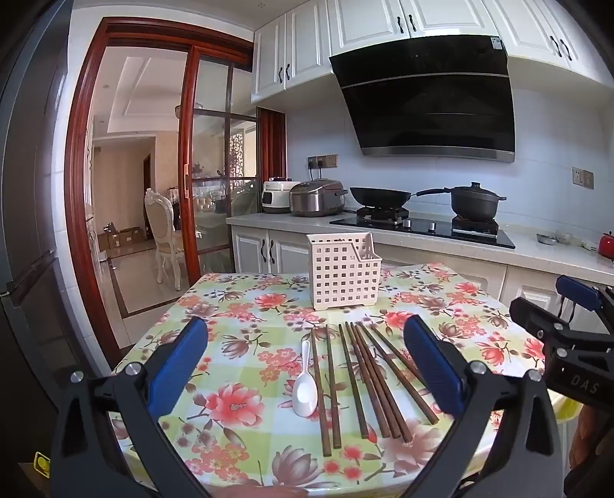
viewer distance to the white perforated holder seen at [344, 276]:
47.1 centimeters
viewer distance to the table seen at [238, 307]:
50.2 centimeters
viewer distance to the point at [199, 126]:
134.1 centimeters
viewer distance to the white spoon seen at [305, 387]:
25.9 centimeters
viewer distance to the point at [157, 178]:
421.2 centimeters
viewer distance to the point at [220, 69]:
131.8 centimeters
